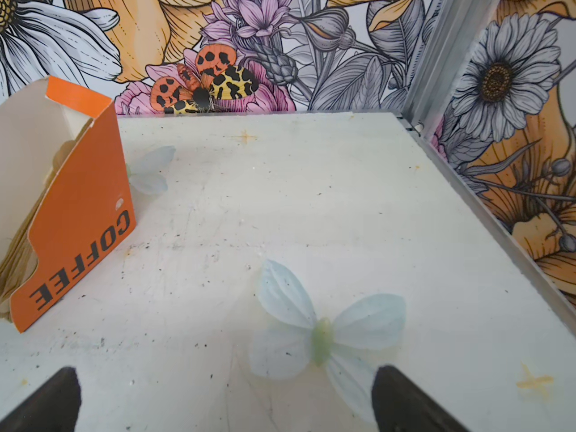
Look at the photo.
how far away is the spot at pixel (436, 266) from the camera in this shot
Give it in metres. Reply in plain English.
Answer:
About 0.270 metres from the camera.
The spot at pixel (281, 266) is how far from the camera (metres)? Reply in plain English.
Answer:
Maybe 0.246 metres.
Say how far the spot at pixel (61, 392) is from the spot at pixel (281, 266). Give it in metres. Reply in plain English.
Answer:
Around 0.184 metres.
